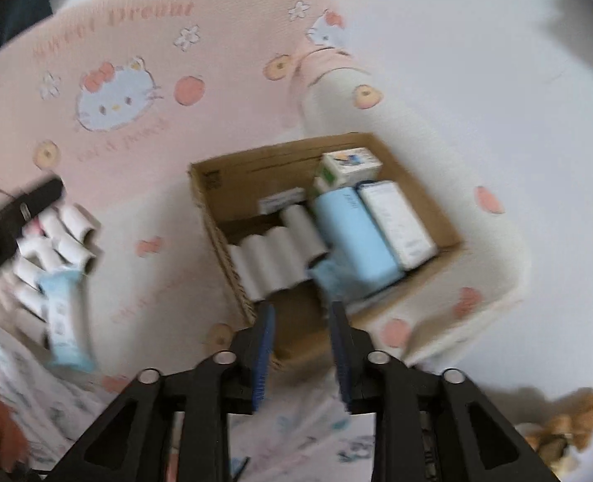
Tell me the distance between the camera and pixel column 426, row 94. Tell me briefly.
Somewhere near 15.9 inches.
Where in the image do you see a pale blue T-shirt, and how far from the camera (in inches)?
I can't spot any pale blue T-shirt.
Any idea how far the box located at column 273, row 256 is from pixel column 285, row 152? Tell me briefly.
About 5.8 inches, straight-line.
